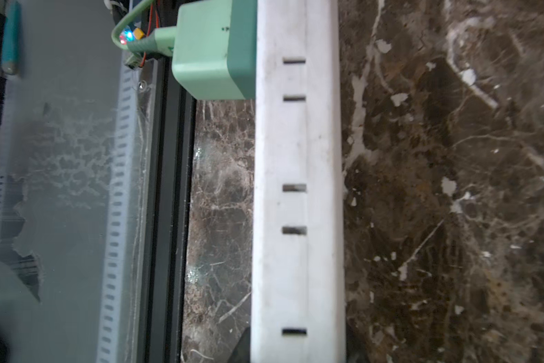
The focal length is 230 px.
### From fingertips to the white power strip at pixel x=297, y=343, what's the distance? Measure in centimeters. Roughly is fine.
Around 3 centimeters.

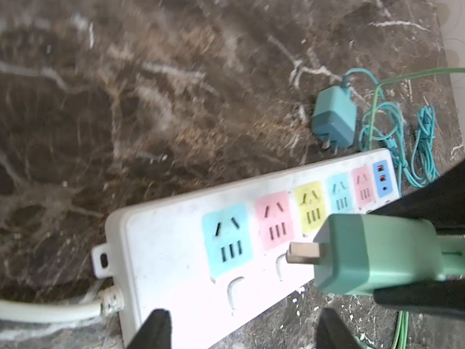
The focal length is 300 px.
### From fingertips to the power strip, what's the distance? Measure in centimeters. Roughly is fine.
Around 7 centimeters.

